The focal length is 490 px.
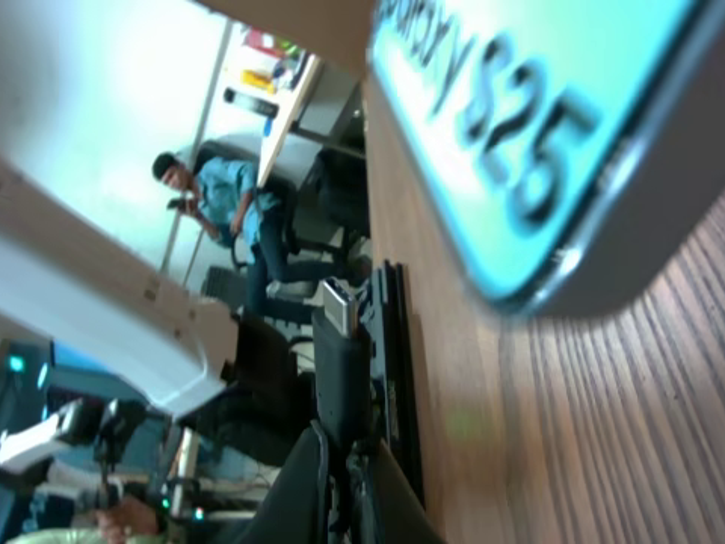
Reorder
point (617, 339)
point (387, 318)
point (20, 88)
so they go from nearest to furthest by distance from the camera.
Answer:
point (617, 339) < point (387, 318) < point (20, 88)

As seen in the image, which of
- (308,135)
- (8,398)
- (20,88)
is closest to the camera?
(308,135)

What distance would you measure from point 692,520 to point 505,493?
4.07 inches

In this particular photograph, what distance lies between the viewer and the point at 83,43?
232.6cm

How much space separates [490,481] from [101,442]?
107.6cm

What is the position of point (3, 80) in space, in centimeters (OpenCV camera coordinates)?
(-185.9, -99.1, 244.2)

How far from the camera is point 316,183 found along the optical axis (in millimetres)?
2467

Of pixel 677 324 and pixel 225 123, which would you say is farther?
pixel 225 123

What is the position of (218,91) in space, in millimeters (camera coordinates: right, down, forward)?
(-744, -930, 2488)

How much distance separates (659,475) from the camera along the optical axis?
20.2 centimetres

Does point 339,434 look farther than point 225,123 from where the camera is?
No

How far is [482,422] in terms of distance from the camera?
307mm

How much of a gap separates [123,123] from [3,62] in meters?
0.610

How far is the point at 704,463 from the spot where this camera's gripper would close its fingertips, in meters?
0.167

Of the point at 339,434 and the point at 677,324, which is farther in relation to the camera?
the point at 677,324

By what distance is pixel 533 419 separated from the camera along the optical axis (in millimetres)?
270

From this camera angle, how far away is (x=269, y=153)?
220.7 centimetres

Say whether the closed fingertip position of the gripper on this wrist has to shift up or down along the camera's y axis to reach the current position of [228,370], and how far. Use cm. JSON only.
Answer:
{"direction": "down", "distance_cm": 2.8}

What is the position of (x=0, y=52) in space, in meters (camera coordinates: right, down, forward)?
(-1.803, -1.096, 2.347)

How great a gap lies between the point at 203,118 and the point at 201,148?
0.177 metres

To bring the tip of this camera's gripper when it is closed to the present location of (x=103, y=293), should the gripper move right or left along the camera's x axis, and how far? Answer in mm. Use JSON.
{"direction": "left", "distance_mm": 136}

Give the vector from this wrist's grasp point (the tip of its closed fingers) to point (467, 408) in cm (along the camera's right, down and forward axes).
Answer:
(7.2, 5.5, 23.0)

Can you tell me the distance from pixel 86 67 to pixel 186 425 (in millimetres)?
2699

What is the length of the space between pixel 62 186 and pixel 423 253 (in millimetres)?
3102

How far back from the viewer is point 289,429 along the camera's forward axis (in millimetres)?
332

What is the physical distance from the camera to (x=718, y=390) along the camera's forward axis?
0.623 ft

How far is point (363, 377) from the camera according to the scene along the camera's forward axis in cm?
8.0
